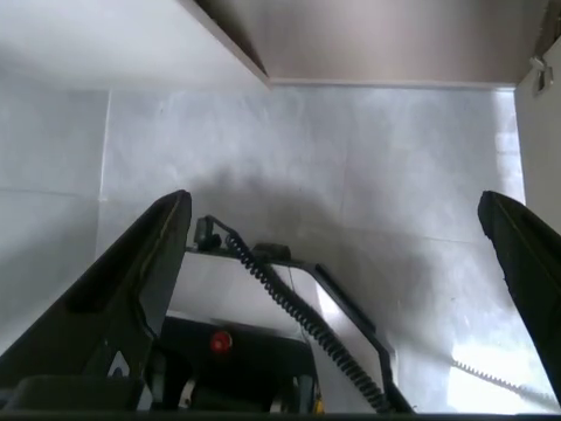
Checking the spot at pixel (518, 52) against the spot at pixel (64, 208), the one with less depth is the spot at pixel (518, 52).
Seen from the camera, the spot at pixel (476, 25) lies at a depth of 555 millimeters.
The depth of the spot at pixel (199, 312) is 573 millimeters.
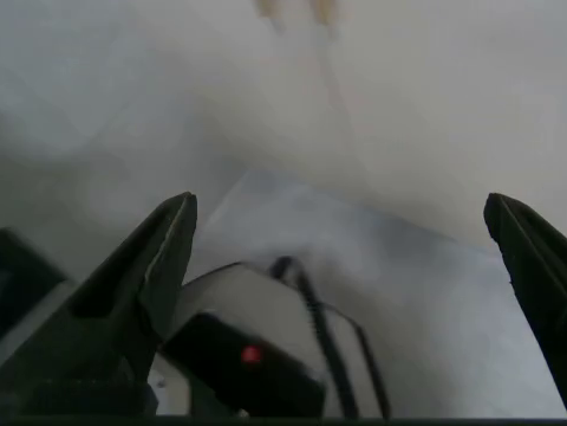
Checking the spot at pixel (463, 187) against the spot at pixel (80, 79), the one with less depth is the spot at pixel (463, 187).
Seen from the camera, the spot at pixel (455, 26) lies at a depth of 402 millimeters.
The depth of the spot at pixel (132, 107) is 842 millimeters.
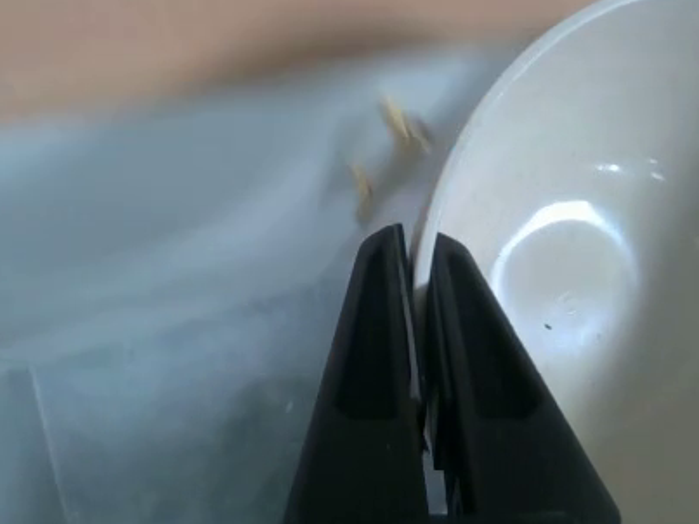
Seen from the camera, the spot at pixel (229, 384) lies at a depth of 888 millimeters.
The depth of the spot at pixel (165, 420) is 857 millimeters.
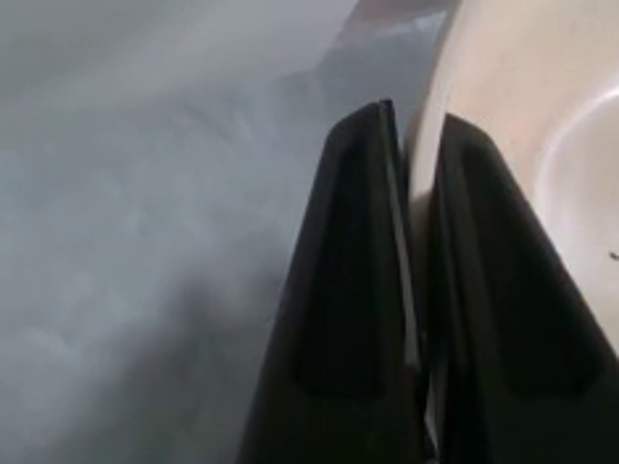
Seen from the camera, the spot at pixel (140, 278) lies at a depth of 715 millimeters.
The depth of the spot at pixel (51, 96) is 554 millimeters.
